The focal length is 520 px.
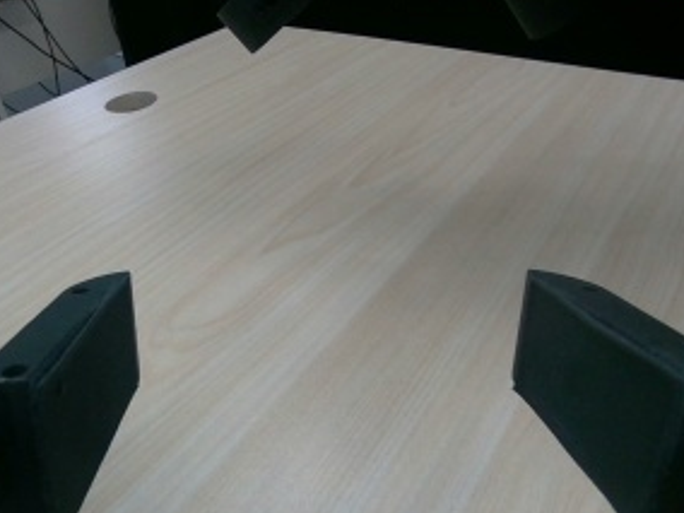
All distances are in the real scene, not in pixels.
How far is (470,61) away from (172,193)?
12.81 inches

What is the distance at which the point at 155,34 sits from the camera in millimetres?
1413

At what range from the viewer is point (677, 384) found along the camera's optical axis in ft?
0.224

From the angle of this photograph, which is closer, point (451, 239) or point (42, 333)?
point (42, 333)

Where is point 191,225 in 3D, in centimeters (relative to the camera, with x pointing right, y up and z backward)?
(-9.4, 1.9, -31.6)

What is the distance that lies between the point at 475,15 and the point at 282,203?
0.744 m

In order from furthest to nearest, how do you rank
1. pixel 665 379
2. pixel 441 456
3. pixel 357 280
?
pixel 357 280
pixel 441 456
pixel 665 379

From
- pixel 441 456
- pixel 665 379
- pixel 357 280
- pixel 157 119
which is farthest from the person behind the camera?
pixel 157 119

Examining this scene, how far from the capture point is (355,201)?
33.3cm

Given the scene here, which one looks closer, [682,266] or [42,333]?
[42,333]

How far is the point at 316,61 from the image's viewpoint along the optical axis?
1.765ft

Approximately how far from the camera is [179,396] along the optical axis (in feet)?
0.716

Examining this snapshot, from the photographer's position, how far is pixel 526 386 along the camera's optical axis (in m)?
0.101

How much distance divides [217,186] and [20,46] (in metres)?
1.524

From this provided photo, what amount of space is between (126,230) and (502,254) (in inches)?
8.71

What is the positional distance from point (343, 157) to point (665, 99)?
25.9 cm

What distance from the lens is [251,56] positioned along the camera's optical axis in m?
0.558

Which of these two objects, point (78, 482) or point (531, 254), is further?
point (531, 254)

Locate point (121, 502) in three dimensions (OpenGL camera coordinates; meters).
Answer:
(-0.081, -0.090, -0.182)

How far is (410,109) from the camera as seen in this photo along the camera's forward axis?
435mm

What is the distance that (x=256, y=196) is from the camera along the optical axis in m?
0.340

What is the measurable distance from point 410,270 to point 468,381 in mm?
73

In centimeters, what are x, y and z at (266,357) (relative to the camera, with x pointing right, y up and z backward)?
(-3.5, -4.6, -23.5)
